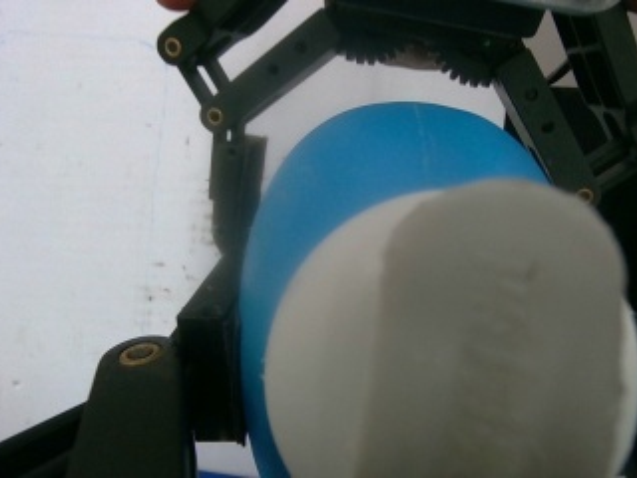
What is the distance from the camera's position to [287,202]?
3.37 inches

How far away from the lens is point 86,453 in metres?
0.057

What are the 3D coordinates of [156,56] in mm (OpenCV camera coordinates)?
(-146, -165, 398)

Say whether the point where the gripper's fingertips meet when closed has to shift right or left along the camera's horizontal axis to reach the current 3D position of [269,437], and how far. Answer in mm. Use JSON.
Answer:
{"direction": "left", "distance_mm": 25}

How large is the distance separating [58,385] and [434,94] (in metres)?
0.426

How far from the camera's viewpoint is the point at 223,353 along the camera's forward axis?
7.9cm

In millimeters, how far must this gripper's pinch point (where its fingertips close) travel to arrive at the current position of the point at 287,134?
292

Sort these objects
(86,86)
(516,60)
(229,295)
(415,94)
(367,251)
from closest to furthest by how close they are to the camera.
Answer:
1. (367,251)
2. (229,295)
3. (516,60)
4. (415,94)
5. (86,86)

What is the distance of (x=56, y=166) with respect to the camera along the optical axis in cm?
40.8

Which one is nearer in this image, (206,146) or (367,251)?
(367,251)

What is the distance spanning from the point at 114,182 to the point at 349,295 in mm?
393

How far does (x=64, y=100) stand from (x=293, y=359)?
1.429 ft

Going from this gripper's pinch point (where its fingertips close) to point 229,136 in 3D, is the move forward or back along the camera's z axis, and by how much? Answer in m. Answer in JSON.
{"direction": "forward", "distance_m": 0.030}

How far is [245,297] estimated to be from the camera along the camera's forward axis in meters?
0.085

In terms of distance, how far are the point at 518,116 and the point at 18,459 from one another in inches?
5.38

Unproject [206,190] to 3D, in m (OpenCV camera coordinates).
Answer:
(-0.100, -0.043, 0.392)

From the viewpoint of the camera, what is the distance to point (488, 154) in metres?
0.078

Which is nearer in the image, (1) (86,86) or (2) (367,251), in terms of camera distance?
(2) (367,251)

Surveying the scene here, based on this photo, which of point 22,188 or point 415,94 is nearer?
point 415,94

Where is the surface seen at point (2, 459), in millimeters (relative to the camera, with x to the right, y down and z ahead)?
(-47, 33, 67)

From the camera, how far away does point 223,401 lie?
0.080 m

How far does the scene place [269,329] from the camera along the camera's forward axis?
0.076 metres

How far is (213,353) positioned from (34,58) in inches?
17.73

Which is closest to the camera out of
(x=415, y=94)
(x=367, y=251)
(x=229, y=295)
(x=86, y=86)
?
(x=367, y=251)

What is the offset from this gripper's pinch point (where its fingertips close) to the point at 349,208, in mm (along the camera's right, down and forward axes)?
(-11, -13, -40)

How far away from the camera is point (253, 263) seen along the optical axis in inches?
3.37
